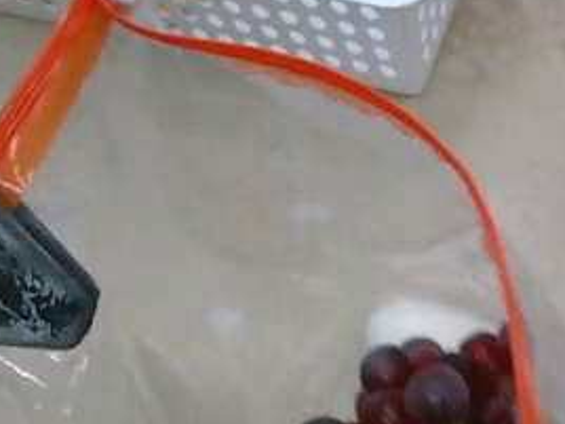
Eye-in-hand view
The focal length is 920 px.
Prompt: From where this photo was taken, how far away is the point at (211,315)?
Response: It's roughly 46.6 cm from the lens.

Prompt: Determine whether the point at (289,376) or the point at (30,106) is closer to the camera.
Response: the point at (30,106)

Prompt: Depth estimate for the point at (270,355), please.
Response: Its depth is about 44.8 cm.

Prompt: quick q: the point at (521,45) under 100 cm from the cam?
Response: yes

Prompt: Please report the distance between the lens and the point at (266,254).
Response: Its depth is about 47.3 cm.

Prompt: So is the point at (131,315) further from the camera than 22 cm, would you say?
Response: yes

